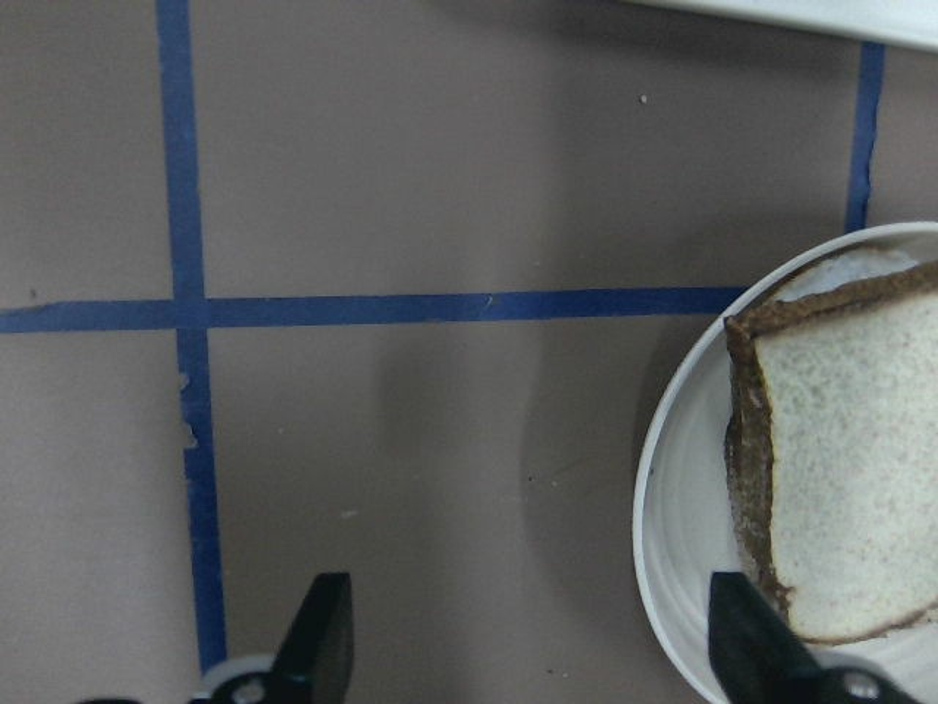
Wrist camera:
**If the hand keeps moving straight where it points, how far until the fingertips are level with the bread? Reply in plain English.**
In the pointing direction, the distance still to close between the jaws and the bread is 54 mm.

**What horizontal-and-vertical displacement aligns the gripper with the bread? Reply in plain English.**
Pointing the fingers straight at the bread calls for a shift of 98 mm to the right and 27 mm up.

